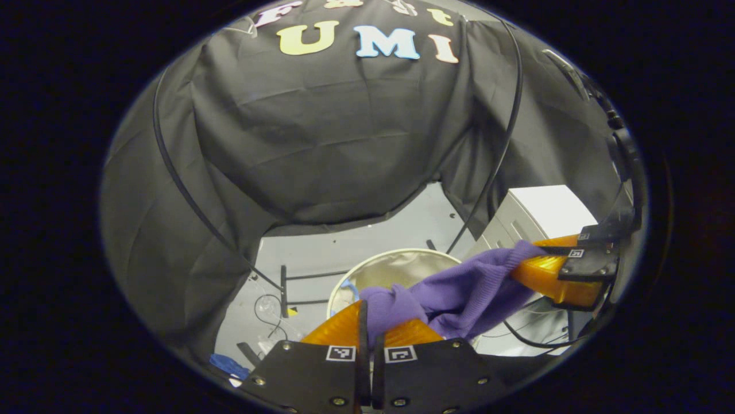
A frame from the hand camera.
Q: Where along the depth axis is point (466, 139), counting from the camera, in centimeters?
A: 109.3
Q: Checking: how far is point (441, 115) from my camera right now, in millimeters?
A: 935
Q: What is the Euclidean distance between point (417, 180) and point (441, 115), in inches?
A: 20.7
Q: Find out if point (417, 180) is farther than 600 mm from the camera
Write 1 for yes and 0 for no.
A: 1
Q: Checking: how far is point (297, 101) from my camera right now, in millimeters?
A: 656
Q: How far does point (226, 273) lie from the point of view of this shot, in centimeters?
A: 70.1
